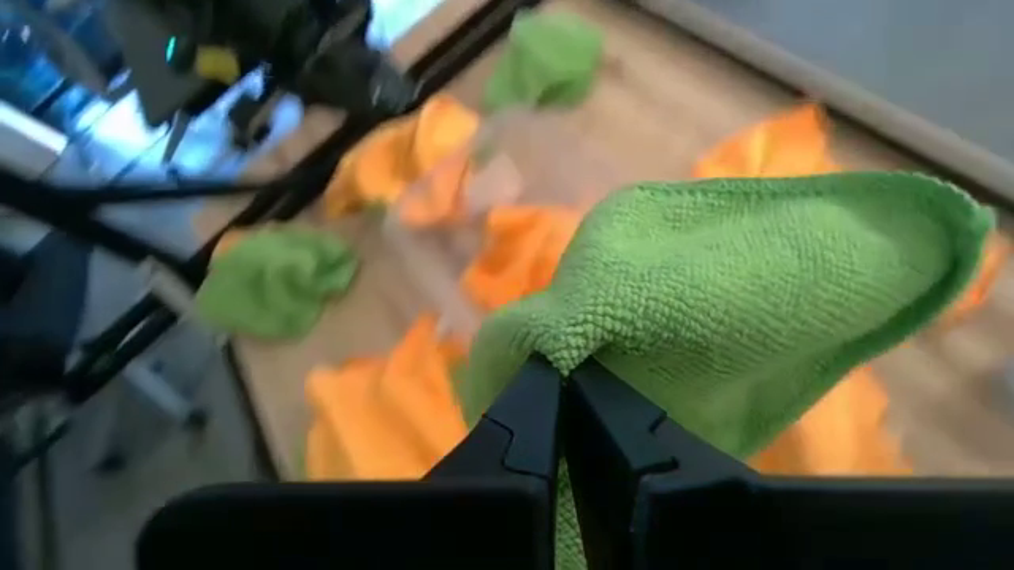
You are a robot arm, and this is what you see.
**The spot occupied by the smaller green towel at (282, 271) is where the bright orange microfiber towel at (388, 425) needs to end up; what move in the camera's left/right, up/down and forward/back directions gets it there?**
167 millimetres to the left / 162 millimetres up / 124 millimetres forward.

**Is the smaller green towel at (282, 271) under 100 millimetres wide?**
Nope.

